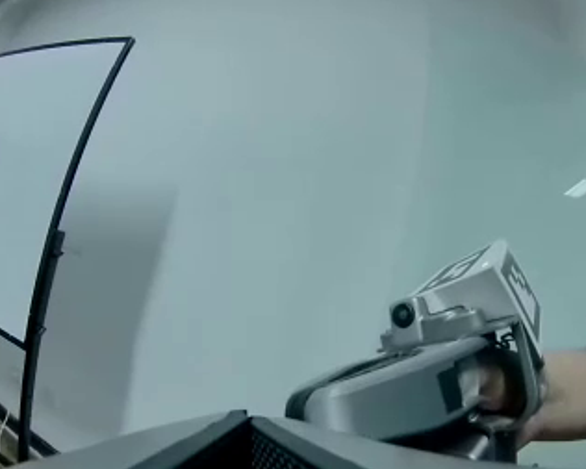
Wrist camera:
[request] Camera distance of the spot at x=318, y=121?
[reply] about 105.2cm
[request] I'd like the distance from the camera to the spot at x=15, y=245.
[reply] about 53.4cm
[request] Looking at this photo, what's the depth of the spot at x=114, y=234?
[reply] about 101.7cm
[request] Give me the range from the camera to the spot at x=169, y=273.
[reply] about 97.8cm
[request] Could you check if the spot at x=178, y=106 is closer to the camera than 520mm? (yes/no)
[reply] no
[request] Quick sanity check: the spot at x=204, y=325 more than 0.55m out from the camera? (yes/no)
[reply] yes
